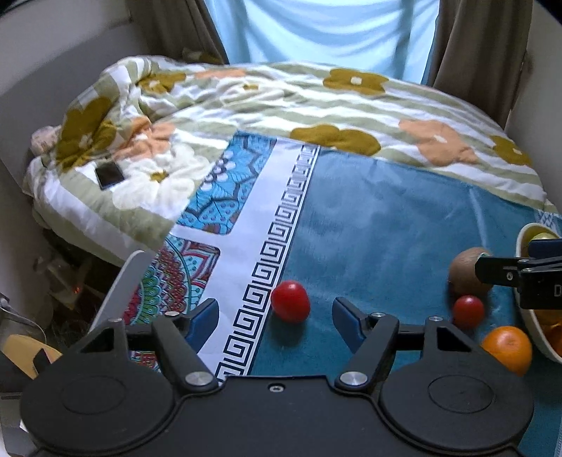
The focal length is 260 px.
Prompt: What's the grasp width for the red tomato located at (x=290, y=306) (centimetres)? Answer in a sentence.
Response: The width across the red tomato located at (x=290, y=306) works out to 3.2 cm.

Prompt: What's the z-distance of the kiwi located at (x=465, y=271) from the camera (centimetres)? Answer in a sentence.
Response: The kiwi located at (x=465, y=271) appears at a camera distance of 20.3 cm.

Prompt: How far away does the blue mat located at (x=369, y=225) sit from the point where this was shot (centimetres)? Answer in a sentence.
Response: The depth of the blue mat located at (x=369, y=225) is 27.4 cm.

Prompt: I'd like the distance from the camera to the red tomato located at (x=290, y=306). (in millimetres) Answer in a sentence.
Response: Seen from the camera, the red tomato located at (x=290, y=306) lies at a depth of 205 mm.

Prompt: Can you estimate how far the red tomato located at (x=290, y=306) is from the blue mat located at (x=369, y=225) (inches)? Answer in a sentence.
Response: Going straight from the blue mat located at (x=369, y=225) to the red tomato located at (x=290, y=306) covers 5.3 in.

